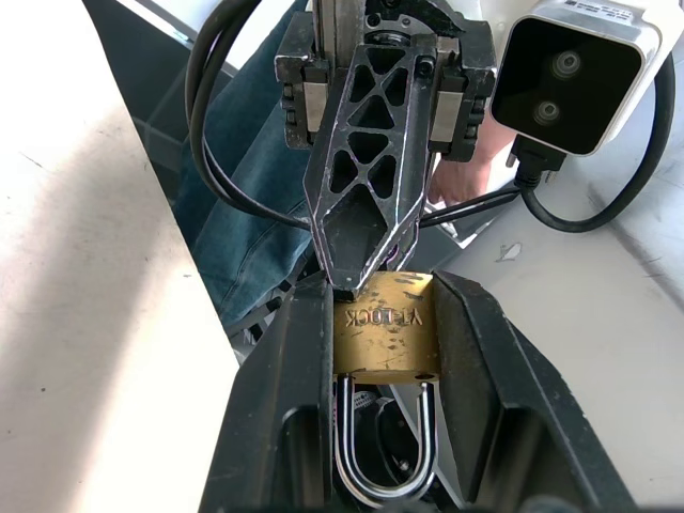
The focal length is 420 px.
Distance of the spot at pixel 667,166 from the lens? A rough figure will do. 19 cm
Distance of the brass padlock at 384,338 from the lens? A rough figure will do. 9 cm
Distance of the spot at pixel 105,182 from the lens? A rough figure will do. 23 cm
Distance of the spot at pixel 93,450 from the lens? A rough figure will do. 15 cm
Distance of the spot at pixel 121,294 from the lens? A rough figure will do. 20 cm
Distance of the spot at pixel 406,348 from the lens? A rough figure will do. 9 cm
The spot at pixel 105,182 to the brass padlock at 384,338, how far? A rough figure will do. 21 cm
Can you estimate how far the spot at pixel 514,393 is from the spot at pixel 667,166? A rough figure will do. 20 cm
